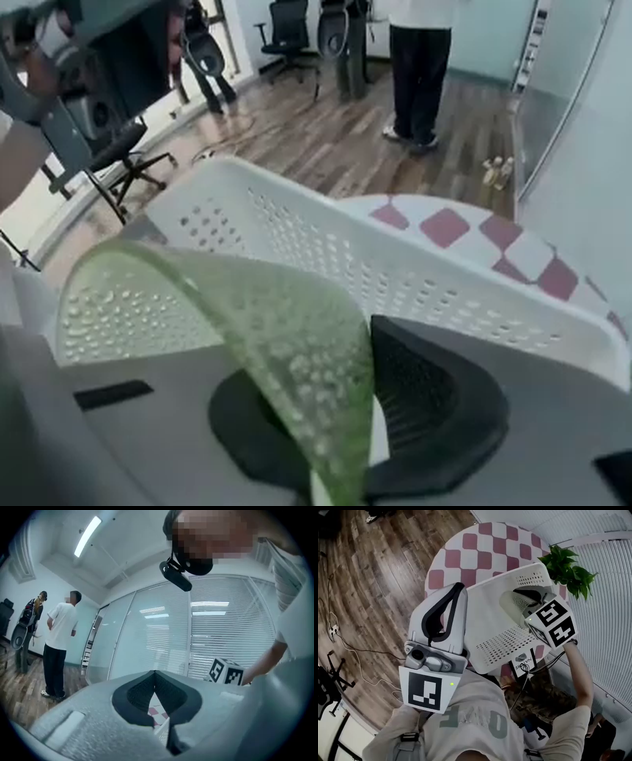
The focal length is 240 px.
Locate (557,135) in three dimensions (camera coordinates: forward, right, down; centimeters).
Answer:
(68.8, 117.1, -53.6)

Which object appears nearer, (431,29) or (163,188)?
(431,29)

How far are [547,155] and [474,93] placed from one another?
1785 mm

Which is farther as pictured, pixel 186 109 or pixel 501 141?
pixel 186 109

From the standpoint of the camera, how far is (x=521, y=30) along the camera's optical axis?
1227 millimetres

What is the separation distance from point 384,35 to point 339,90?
3.773 ft

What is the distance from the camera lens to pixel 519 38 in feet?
4.304

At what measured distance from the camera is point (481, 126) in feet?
5.233

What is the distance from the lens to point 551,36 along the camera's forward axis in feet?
2.148

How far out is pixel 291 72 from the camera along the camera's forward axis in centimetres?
282.0

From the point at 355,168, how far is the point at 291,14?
2.580 meters

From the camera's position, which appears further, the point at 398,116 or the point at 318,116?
the point at 318,116

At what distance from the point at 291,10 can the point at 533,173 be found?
3.376m

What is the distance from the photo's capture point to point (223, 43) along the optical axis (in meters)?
2.463

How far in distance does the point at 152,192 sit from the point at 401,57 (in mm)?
2298

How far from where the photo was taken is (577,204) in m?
0.530

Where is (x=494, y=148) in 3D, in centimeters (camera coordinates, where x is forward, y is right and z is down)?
(144.0, 143.1, -81.6)

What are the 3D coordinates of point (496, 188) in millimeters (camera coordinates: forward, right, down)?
(1273, 1218, -410)

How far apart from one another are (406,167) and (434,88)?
1.932 feet

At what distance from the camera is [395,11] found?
83.7 cm

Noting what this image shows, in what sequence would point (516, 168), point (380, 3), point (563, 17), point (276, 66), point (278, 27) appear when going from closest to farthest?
1. point (563, 17)
2. point (516, 168)
3. point (380, 3)
4. point (278, 27)
5. point (276, 66)

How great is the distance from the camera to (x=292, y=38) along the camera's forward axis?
2.449 metres

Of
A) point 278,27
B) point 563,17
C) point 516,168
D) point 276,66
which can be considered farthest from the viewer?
point 276,66
